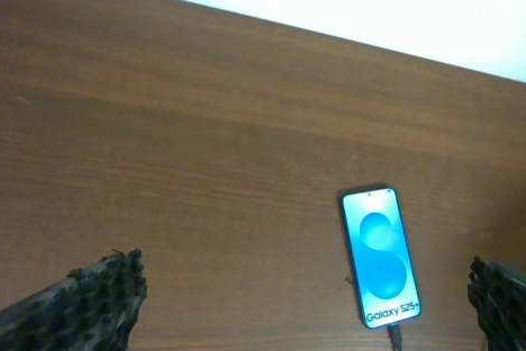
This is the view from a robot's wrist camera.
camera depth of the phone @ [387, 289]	43.6 cm
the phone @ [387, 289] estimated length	16.0 cm
